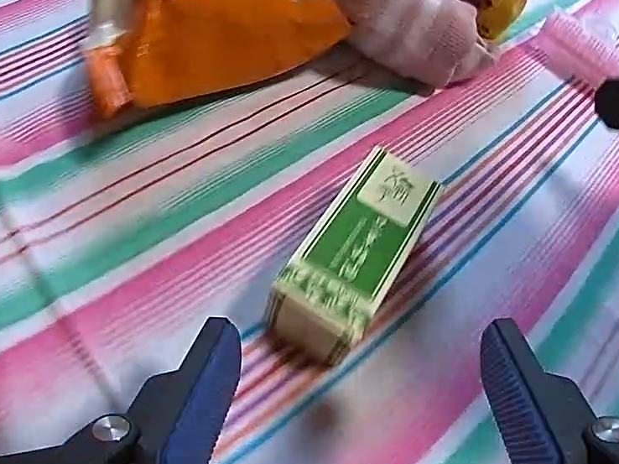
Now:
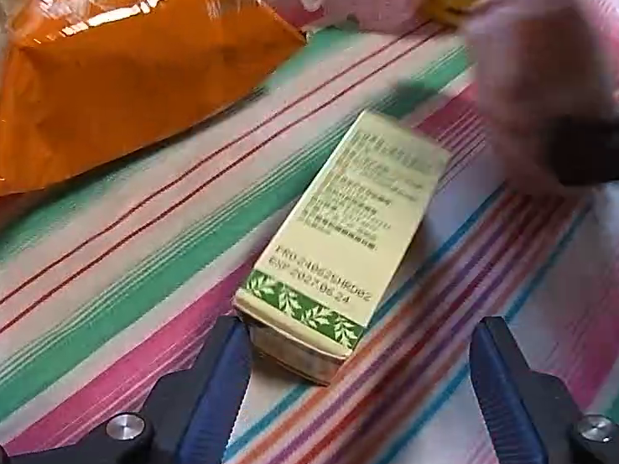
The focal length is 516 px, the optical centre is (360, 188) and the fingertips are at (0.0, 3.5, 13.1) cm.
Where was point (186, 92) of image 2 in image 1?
[265, 53]
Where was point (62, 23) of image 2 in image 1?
out of view
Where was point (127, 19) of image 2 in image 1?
out of view
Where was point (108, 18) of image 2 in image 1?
out of view
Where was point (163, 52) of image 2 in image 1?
[255, 20]
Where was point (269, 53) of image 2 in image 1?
[326, 33]
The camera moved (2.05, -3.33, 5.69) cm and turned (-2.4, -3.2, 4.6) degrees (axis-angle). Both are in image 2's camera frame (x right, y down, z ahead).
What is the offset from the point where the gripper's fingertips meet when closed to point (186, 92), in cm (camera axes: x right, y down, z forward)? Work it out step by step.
Same point in image 1: (265, 53)
Lens distortion: small
Without the rotation = (265, 53) rotated by (2.4, 3.2, -4.6) degrees = (282, 38)
Parallax in x = 282 - 186 = 96 px
Pixels from centre = 282 - 360 = -78 px
Depth = (focal length * move right - pixels from centre * move ahead) / parallax = (516 * 2.05 - (-78) * 5.69) / 96 = (1057.8 - (-443.82)) / 96 = 1501.62 / 96 = 15.6 cm
Right of the camera ≈ -5.6 cm
Down from the camera ≈ -3.1 cm
Offset = (right, down, depth) - fingertips = (-5.6, -3.1, 15.6) - (0.0, 3.5, 13.1) = (-5.6, -6.6, 2.5) cm
Is that point where the fingertips would close? no
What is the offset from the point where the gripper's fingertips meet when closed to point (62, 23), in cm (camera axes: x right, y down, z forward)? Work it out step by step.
Same point in image 1: out of view, so can't triangulate
Depth by eye ≈ 11.6 cm
Right of the camera ≈ -8.0 cm
Down from the camera ≈ -4.4 cm
Offset = (right, down, depth) - fingertips = (-8.0, -4.4, 11.6) - (0.0, 3.5, 13.1) = (-8.0, -7.9, -1.5) cm
Is that point where the fingertips would close? no
